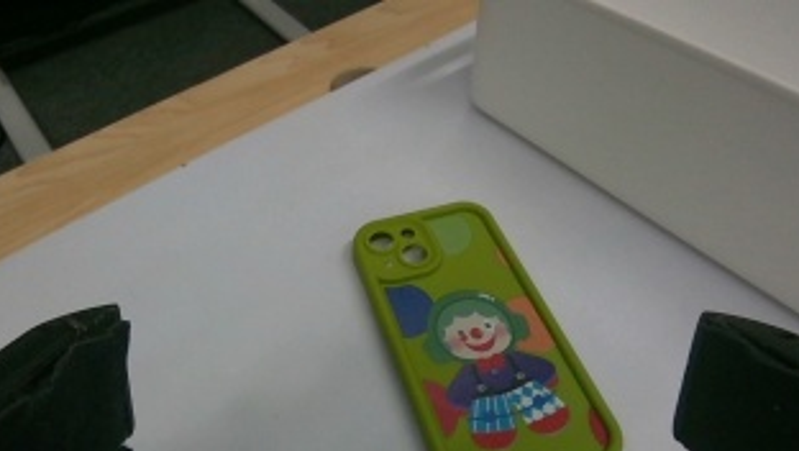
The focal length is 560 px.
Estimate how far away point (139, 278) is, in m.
0.289
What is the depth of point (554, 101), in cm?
30.0
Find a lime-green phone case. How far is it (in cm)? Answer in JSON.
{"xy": [518, 426], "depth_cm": 22.6}
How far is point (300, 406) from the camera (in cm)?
24.5
